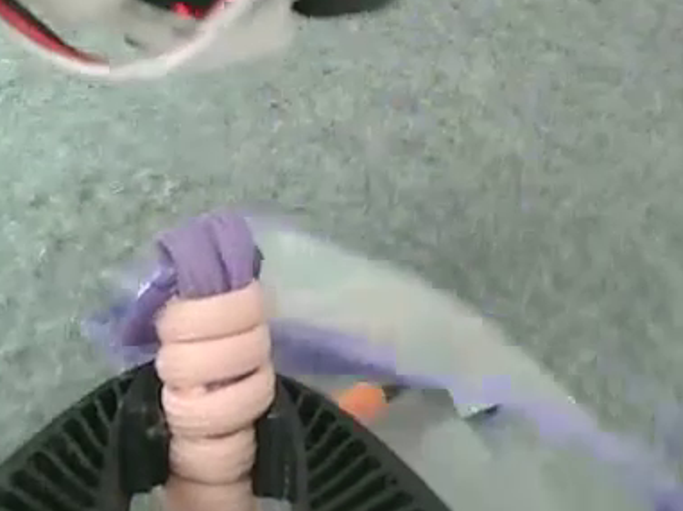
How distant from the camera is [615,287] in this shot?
0.38 m

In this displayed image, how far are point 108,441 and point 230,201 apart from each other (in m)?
0.27

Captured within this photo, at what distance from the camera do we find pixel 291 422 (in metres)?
0.12

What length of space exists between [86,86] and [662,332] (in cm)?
28.9

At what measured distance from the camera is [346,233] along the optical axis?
37.1 cm

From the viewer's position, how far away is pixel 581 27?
44.8 centimetres

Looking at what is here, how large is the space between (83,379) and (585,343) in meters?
0.22

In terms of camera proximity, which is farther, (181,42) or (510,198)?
(510,198)

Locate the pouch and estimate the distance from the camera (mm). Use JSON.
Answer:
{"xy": [486, 483], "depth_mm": 312}

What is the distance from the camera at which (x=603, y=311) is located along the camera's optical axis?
1.227 ft

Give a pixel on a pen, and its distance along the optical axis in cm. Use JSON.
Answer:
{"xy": [212, 357], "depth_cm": 11.8}

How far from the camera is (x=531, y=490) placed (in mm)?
314

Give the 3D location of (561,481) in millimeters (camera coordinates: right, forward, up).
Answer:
(84, 319, -87)

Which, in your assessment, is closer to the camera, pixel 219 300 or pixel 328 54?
pixel 219 300

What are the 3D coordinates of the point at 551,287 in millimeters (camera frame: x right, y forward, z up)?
(94, 375, -15)

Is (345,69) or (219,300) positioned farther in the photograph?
(345,69)

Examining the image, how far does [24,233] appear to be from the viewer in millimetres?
345

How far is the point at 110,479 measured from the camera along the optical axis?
10.2 centimetres
